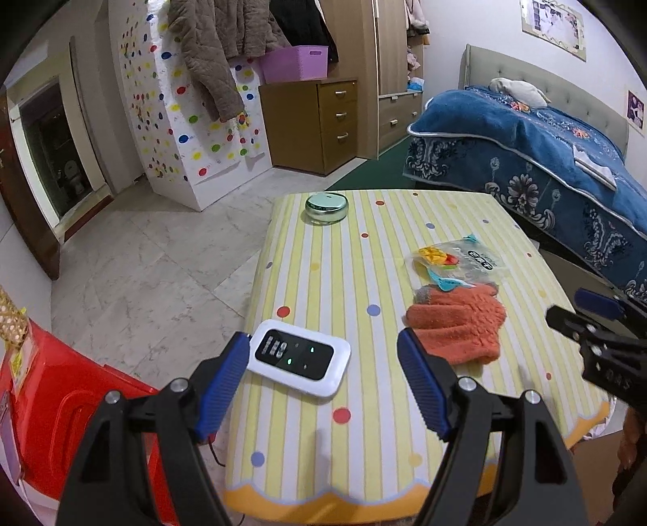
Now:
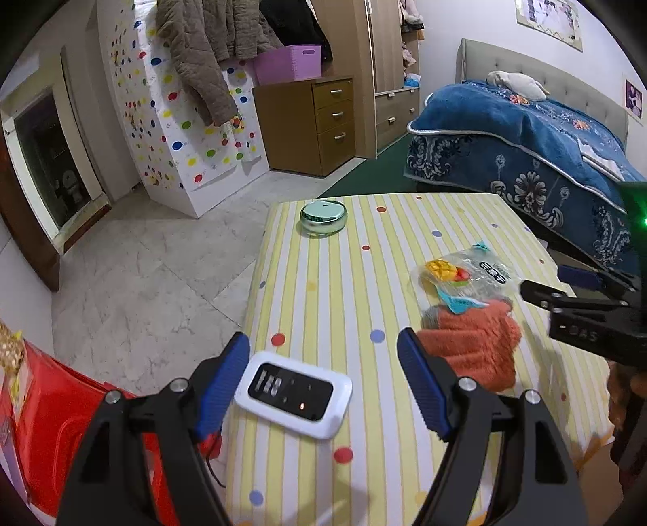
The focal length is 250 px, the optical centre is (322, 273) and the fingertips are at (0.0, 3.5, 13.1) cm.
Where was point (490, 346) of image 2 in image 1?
[476, 320]
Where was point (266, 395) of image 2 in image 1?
[272, 357]
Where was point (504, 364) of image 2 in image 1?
[489, 336]
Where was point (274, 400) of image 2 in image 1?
[279, 362]
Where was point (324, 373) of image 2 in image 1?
[325, 338]
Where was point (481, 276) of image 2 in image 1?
[469, 262]
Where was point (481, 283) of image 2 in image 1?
[469, 268]
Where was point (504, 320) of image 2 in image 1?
[490, 300]
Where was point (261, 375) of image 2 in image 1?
[268, 340]
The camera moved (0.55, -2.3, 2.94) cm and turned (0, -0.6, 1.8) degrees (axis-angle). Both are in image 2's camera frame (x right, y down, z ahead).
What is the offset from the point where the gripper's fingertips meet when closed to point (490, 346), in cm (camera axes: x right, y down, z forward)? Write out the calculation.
Match in image 1: (476, 320)
Lens distortion: too large to triangulate
Depth by eye ≈ 17.4 cm
Right of the camera ≈ 14.6 cm
Down from the camera ≈ 6.3 cm
From the fingertips = (right, down, depth) - fingertips = (14.6, 6.3, 17.4) - (0.0, 3.5, 13.1) = (14.6, 2.8, 4.3) cm
Would closing now pinch that exact spot? no
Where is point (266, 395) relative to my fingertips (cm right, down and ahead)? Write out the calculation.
Match in image 1: (272, 357)
Lens distortion: too large to triangulate
Depth by eye ≈ 18.8 cm
Right of the camera ≈ -4.7 cm
Down from the camera ≈ 10.2 cm
From the fingertips = (right, down, depth) - fingertips = (-4.7, 10.2, 18.8) - (0.0, 3.5, 13.1) = (-4.7, 6.7, 5.7) cm
Would closing now pinch that exact spot? no
